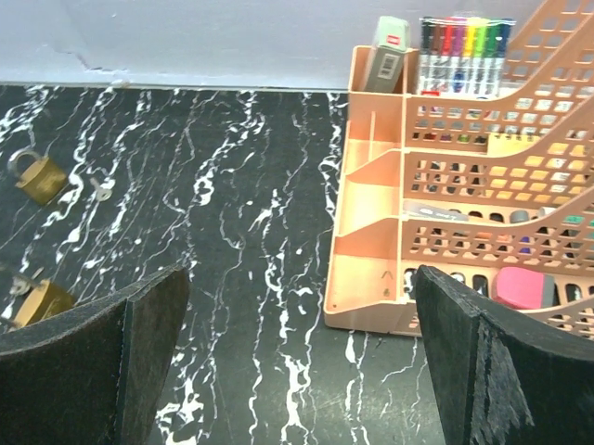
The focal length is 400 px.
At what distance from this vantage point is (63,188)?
529mm

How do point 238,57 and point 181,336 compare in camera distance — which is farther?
point 238,57

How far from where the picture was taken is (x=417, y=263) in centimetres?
42.2

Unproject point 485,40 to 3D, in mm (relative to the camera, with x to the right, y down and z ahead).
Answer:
(217, -209, 448)

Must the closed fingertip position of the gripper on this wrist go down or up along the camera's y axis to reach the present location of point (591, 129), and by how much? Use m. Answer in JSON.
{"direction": "up", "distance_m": 0.102}

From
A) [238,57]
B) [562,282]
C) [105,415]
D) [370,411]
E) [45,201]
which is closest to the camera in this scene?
[105,415]

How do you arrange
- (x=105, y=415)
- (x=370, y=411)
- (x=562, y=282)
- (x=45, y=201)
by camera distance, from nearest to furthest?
(x=105, y=415)
(x=370, y=411)
(x=562, y=282)
(x=45, y=201)

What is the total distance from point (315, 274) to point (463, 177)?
7.66 inches

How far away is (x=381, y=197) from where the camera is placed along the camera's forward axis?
0.451 m

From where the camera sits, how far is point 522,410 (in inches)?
2.75

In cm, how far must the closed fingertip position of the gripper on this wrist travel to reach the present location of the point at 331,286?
26.5

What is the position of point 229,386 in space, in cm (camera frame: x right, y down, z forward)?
(-6.4, 15.7, 38.8)

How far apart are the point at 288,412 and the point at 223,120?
38.6 cm

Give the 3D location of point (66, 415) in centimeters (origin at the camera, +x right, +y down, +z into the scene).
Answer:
(-4.4, 3.7, 7.9)

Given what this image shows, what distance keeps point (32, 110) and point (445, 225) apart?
1.976ft

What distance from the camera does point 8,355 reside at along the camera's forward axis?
0.068 meters

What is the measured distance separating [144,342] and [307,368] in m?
0.300

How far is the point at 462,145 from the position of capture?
47.8cm

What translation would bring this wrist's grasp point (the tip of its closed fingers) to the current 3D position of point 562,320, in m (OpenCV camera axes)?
(0.214, 0.060, 0.161)

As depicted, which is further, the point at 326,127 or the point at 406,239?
the point at 326,127

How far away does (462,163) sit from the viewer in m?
0.406

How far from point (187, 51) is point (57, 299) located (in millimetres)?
373

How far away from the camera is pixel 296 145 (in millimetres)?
536

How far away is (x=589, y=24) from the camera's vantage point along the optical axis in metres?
0.343

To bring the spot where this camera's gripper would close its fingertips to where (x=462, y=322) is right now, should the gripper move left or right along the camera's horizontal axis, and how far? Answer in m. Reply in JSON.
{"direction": "right", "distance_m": 0.041}

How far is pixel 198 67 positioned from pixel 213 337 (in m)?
0.400

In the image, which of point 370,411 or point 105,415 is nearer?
point 105,415
